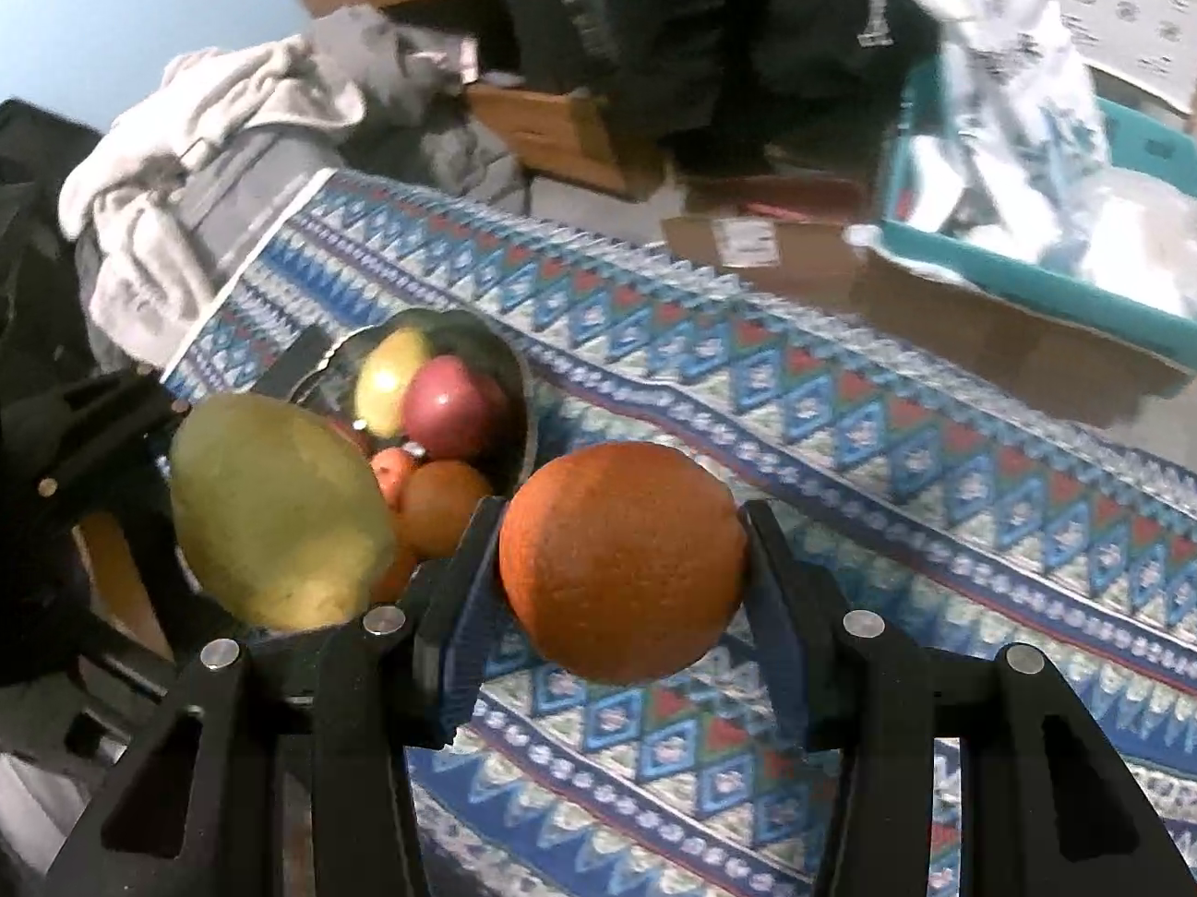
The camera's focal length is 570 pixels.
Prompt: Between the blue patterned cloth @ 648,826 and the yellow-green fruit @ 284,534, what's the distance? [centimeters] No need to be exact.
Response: Around 25 cm.

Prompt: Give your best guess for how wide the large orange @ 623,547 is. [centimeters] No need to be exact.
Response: My estimate is 4 cm.

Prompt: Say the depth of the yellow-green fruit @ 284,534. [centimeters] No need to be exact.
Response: 12 cm, roughly.

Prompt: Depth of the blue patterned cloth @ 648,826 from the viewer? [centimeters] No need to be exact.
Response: Looks like 23 cm.

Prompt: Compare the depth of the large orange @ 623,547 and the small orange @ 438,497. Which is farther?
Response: The small orange sits farther back.

